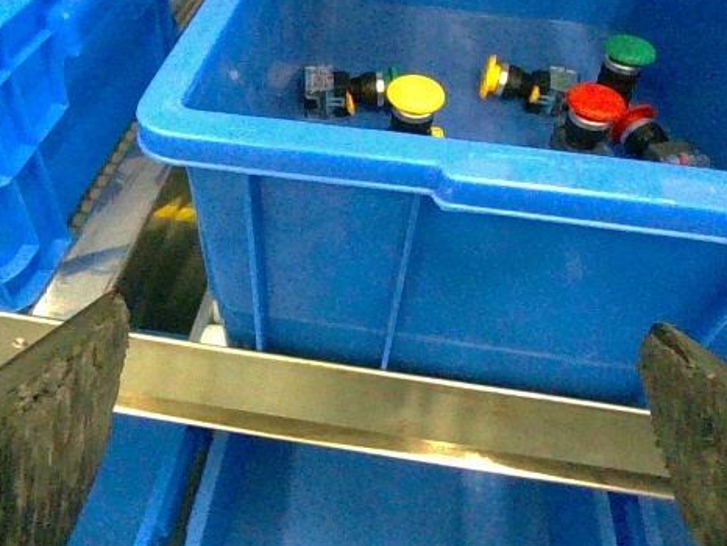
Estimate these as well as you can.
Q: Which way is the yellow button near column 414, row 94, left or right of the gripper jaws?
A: right
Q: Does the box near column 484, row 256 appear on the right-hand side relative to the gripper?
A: yep
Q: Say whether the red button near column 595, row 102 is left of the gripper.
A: nope
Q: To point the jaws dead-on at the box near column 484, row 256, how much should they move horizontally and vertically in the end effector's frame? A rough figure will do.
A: 6cm right; 8cm down
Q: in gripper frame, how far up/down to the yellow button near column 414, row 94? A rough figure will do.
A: 9cm down
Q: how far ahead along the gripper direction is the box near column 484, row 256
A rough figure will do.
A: 13cm
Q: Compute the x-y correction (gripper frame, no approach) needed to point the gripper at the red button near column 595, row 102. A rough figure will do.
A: 19cm right; 10cm down
